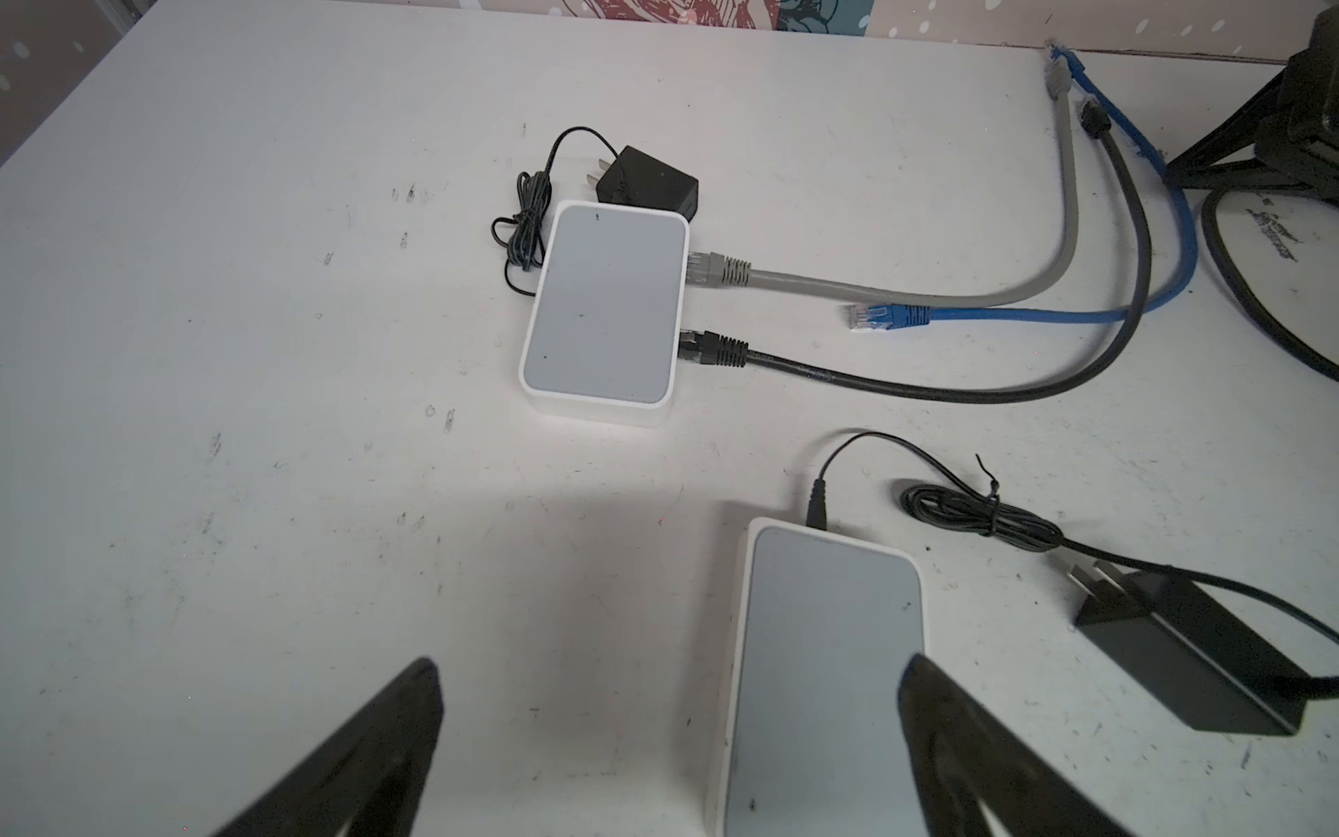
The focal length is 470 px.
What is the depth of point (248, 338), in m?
0.23
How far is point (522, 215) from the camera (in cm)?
27.0
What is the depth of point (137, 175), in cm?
27.9
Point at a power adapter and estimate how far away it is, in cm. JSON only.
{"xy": [1215, 672], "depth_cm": 16.1}
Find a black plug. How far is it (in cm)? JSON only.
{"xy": [639, 181], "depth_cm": 26.5}
